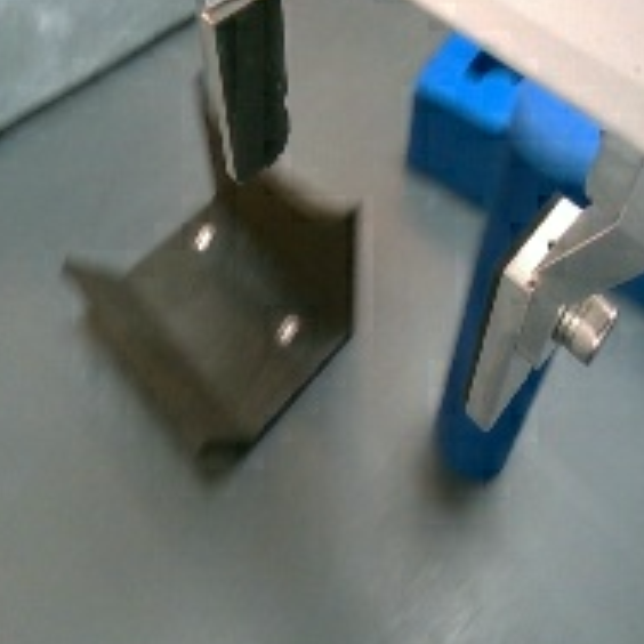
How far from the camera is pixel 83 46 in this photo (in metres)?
0.419

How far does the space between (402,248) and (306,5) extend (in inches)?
8.94

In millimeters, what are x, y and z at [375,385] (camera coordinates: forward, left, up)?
(292, -29, -26)

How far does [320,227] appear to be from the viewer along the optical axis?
0.889 ft

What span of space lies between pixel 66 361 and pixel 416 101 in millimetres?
240

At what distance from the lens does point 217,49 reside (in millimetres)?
136

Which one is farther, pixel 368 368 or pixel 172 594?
pixel 368 368

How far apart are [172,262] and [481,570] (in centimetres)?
21.7

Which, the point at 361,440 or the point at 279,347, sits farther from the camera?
the point at 279,347

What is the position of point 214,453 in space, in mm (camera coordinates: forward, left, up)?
(274, 55, -51)

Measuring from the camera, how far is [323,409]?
28.5cm

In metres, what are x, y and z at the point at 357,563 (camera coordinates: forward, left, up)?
(0.246, -0.017, -0.085)

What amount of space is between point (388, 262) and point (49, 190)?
23.2cm

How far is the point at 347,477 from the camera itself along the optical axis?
0.267 m

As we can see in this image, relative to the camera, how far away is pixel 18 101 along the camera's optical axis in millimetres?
398

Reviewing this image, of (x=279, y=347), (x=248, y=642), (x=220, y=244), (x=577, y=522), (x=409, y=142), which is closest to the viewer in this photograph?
(x=248, y=642)

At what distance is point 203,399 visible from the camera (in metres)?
0.268

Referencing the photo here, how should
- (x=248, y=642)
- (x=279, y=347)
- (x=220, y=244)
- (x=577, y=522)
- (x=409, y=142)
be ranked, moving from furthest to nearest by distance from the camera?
(x=409, y=142) → (x=220, y=244) → (x=279, y=347) → (x=577, y=522) → (x=248, y=642)

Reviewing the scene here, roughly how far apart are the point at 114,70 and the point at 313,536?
1.078 feet

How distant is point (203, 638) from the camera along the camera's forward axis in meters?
0.232

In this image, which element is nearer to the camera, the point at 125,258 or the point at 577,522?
the point at 577,522

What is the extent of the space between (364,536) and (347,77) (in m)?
0.279

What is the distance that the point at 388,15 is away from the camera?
46.5 centimetres
